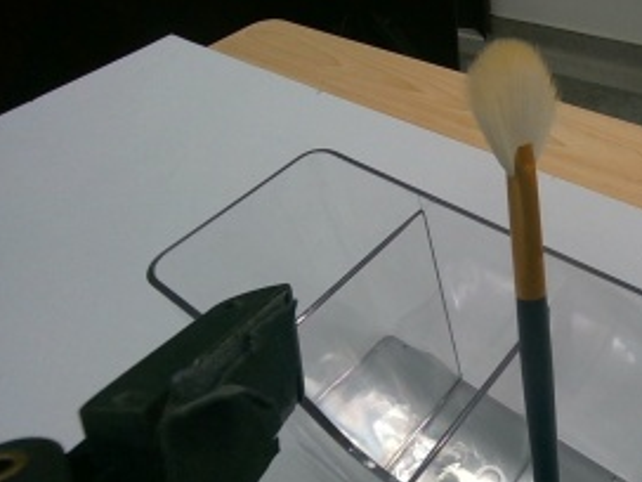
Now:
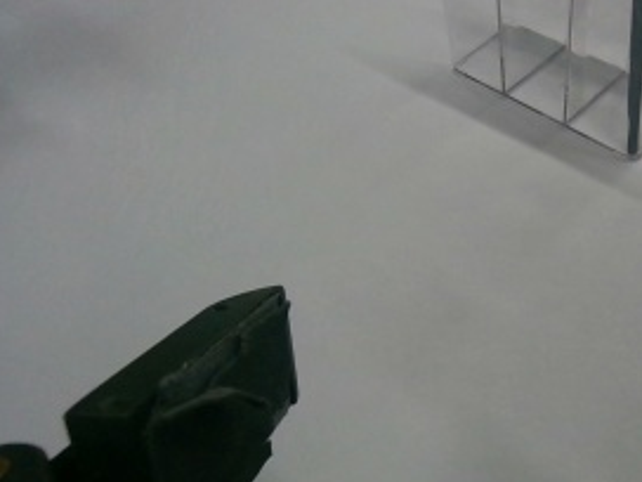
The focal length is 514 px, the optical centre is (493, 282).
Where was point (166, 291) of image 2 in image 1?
out of view
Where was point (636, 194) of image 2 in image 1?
out of view
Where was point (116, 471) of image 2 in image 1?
on the gripper
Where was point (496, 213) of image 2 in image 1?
out of view
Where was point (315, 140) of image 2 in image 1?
out of view
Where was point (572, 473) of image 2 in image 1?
out of view
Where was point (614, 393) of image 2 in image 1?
out of view
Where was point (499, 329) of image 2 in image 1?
out of view
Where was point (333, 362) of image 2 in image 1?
out of view
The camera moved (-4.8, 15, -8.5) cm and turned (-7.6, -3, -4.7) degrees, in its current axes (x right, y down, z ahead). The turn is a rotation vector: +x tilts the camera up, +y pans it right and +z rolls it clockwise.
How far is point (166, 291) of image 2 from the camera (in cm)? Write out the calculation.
Same point in image 1: out of view, so can't triangulate
Depth ≈ 23.0 cm
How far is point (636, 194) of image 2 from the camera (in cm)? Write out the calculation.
Same point in image 1: out of view, so can't triangulate
Depth ≈ 24.0 cm
